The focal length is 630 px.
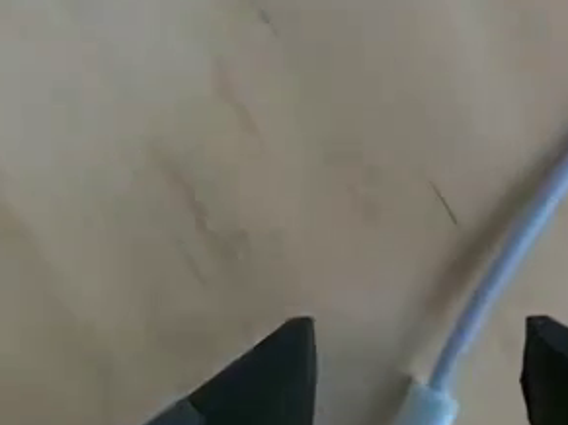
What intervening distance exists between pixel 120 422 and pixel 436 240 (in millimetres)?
68

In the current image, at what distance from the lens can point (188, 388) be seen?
0.397 ft

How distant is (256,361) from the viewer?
0.09 m

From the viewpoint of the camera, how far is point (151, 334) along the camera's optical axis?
0.12 meters

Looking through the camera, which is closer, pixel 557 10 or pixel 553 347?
pixel 553 347

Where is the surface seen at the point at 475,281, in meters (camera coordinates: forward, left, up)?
(0.118, -0.037, -0.013)

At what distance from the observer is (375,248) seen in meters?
0.12

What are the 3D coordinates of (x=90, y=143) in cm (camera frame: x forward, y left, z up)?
(11.1, 3.2, 1.1)

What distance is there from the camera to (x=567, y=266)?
0.12m

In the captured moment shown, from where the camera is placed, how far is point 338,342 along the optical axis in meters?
0.12

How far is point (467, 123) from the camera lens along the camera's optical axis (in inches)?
4.39

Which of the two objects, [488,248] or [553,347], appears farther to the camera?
[488,248]

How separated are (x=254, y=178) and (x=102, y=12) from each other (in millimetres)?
36

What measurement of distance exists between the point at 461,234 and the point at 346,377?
0.04 m

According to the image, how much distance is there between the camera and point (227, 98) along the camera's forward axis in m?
0.11

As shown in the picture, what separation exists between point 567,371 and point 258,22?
0.07m

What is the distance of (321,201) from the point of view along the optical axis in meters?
0.11

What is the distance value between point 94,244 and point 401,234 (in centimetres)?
5.4

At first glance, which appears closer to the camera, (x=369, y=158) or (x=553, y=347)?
(x=553, y=347)

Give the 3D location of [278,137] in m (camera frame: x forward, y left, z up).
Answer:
(0.111, 0.001, 0.013)

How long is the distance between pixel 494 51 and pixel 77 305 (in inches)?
3.40
